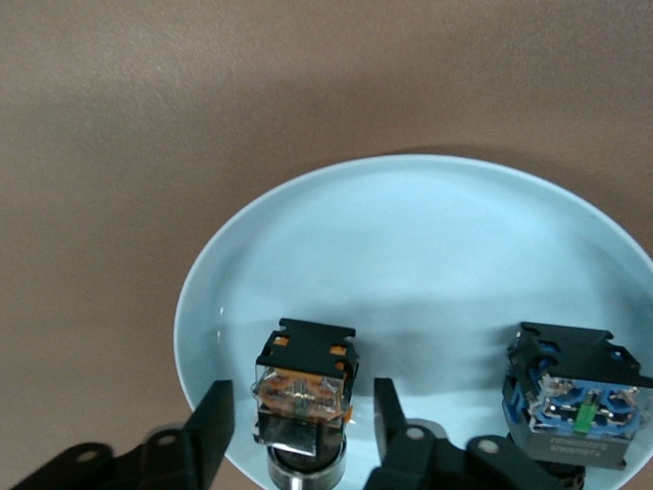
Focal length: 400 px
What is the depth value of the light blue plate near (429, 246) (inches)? 5.5 in.
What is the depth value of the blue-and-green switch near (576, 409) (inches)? 5.1 in.
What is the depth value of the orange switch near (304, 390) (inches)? 5.6 in.
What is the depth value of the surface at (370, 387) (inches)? 6.9 in.
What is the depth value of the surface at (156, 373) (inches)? 7.7 in.
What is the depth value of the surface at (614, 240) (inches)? 4.6 in.
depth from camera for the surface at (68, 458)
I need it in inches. 4.1 in or so.
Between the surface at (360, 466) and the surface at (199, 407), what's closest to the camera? The surface at (199, 407) is closer to the camera.
